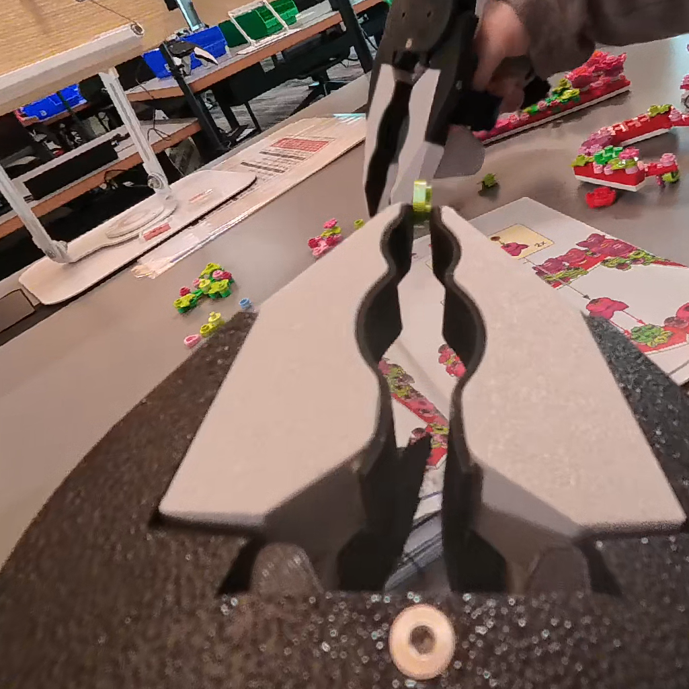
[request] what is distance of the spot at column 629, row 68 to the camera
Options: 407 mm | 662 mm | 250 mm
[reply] 407 mm
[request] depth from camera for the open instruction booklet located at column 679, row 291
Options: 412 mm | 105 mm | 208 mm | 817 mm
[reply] 208 mm
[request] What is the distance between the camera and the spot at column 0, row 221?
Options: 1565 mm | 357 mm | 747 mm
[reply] 1565 mm
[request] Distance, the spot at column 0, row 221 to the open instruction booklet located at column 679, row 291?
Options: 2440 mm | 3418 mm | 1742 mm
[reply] 1742 mm
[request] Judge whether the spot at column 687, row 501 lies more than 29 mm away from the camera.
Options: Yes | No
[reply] Yes
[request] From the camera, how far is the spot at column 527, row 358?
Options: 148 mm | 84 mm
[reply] 84 mm
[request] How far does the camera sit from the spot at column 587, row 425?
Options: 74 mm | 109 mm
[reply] 74 mm
